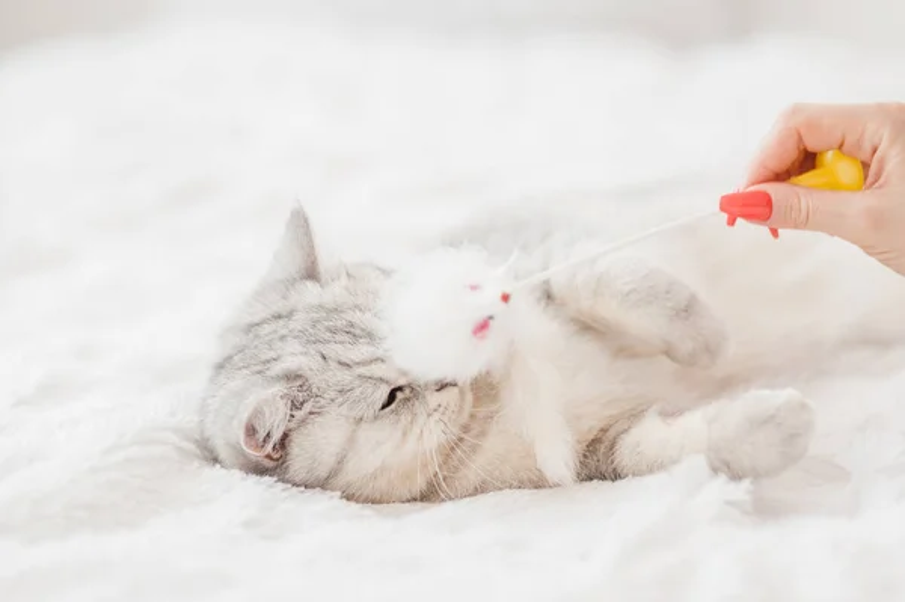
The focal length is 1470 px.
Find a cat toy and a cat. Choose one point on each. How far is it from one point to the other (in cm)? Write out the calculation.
Cat toy: at (489, 301), depth ~ 57.9 cm
Cat: at (477, 429), depth ~ 62.5 cm
Difference across the image ~ 5.5 cm
Depth difference = 62.5 - 57.9 = 4.6 cm
Straight-line distance = sqrt(difference across the image**2 + depth difference**2) = sqrt(5.5**2 + 4.6**2) = 7.2 cm
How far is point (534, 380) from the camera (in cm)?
62.1
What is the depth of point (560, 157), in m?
0.829
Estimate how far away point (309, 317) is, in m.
0.638
